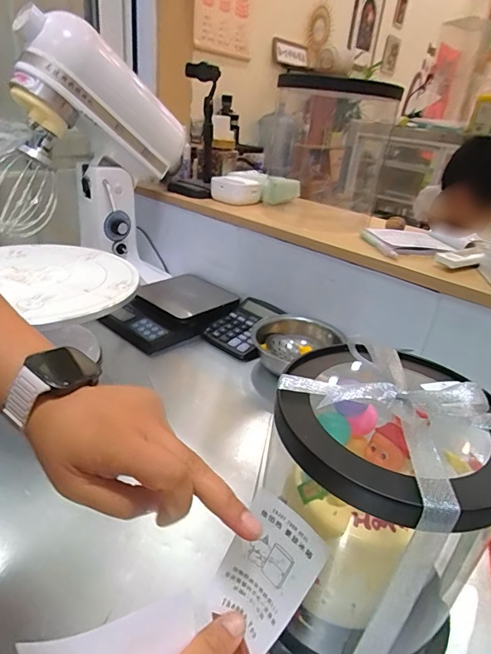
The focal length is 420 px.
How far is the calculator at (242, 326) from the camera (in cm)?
77.9
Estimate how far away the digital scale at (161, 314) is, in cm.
81.8
